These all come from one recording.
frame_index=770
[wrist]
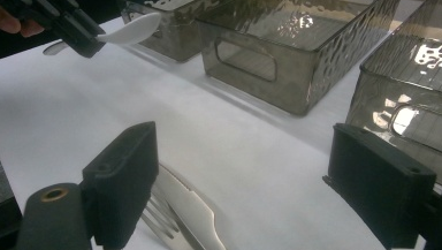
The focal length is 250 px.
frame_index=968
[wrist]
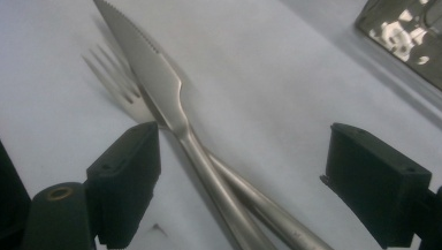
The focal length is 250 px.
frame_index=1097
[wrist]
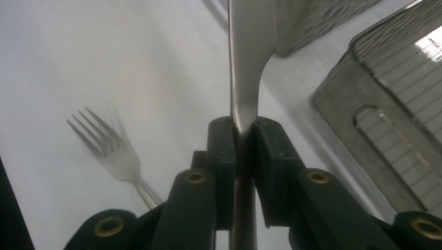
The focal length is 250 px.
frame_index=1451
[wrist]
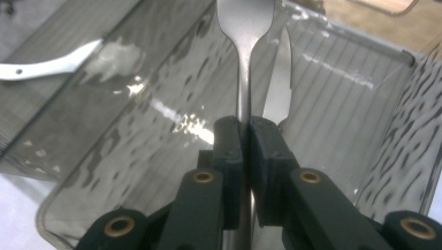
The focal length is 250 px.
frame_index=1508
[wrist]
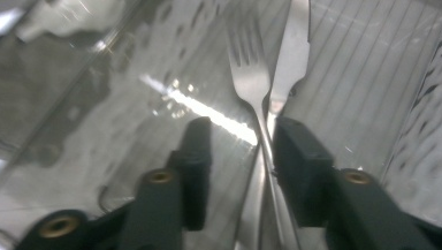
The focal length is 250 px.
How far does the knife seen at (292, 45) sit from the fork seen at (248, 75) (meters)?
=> 0.041
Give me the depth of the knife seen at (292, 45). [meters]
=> 0.179
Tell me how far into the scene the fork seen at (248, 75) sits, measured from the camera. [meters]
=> 0.172
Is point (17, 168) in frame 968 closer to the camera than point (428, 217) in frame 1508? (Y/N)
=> N
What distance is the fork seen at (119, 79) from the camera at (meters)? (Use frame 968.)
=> 0.169
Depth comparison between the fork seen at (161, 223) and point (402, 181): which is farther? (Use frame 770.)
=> fork seen at (161, 223)
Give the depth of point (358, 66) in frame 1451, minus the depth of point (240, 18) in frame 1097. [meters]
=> 0.132
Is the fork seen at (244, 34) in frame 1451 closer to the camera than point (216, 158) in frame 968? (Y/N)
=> Y
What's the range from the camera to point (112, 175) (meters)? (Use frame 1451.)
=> 0.161
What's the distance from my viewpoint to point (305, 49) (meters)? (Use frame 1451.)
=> 0.233
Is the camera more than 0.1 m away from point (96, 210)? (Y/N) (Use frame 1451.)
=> Y
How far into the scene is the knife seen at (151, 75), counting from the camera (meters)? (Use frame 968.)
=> 0.154
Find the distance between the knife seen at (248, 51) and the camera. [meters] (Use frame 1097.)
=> 0.089
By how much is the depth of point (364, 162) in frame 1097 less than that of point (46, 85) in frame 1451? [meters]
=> 0.043
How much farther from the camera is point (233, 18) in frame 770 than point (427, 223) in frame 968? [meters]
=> 0.272
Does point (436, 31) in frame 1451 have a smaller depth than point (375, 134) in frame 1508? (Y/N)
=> N
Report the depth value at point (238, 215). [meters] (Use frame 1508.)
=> 0.154
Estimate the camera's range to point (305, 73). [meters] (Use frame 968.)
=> 0.175
